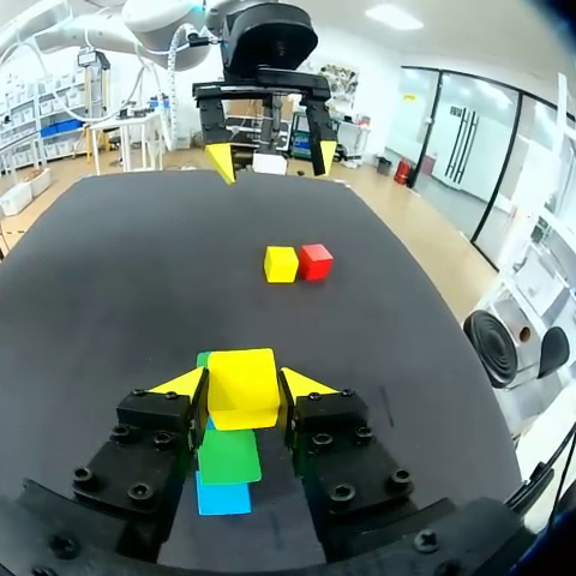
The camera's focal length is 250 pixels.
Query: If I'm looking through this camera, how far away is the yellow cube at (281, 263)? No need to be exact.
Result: 28 centimetres.
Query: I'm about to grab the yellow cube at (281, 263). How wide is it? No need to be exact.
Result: 4 centimetres.
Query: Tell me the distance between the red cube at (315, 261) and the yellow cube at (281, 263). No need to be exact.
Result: 4 centimetres.
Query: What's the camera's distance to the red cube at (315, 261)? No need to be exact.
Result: 28 centimetres.
